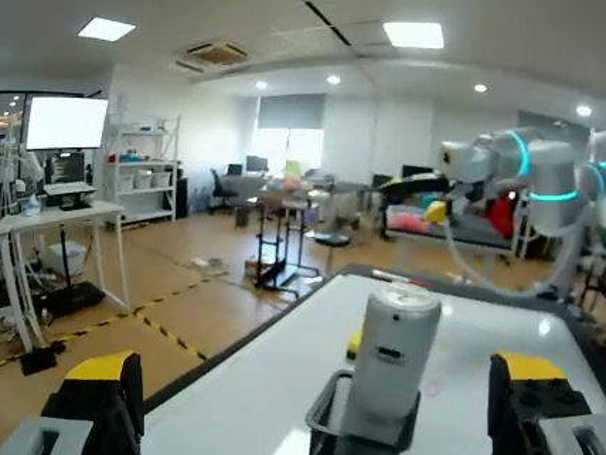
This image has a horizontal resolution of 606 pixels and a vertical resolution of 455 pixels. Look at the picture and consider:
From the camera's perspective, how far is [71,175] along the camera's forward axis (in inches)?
65.16

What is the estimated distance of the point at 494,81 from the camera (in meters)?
3.076

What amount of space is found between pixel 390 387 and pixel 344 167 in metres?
4.896

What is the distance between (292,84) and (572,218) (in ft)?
16.764

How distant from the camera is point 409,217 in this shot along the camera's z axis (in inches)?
63.41

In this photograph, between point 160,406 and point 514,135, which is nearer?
point 160,406

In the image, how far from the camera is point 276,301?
2.306 metres

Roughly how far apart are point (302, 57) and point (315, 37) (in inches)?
30.26

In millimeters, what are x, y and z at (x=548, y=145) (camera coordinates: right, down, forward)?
(441, -151, 393)

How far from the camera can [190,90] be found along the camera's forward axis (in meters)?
4.780

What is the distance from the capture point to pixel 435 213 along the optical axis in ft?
1.411

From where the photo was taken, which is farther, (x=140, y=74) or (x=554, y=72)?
(x=140, y=74)

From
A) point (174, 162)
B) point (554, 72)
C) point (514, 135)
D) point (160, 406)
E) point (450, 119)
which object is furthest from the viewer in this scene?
point (174, 162)

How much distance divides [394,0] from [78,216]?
295.1cm

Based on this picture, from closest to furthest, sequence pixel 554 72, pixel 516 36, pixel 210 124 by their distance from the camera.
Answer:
pixel 516 36 < pixel 554 72 < pixel 210 124

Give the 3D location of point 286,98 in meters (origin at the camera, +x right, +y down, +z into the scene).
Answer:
(-0.321, -2.377, 5.183)

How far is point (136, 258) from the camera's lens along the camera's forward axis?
9.357ft

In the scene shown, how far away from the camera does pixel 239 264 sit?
3032 mm

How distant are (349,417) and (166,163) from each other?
16.405 feet

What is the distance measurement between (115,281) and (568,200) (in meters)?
2.889

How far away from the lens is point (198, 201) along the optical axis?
17.743 ft

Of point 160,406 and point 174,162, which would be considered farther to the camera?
point 174,162

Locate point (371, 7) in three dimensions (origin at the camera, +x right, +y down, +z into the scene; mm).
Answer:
(621, -2096, 2244)
